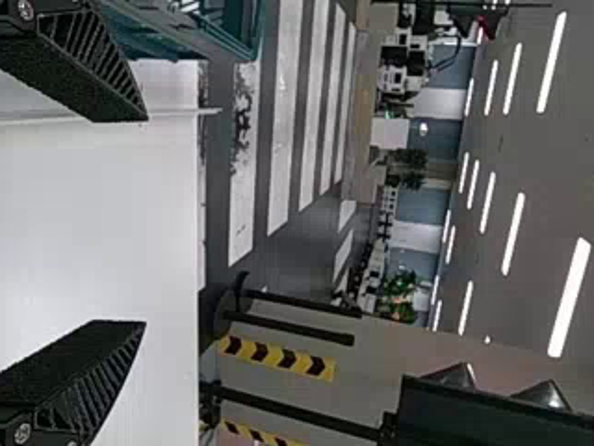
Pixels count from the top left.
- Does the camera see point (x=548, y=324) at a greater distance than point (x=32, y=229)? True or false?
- True.
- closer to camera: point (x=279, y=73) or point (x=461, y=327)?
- Point (x=279, y=73).
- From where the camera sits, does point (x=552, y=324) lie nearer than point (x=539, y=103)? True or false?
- True.
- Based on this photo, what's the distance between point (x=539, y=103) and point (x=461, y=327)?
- Roughly 4.8 meters.
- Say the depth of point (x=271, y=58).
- Roughly 2.9 meters.
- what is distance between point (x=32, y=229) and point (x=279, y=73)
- Roughly 2.9 meters.
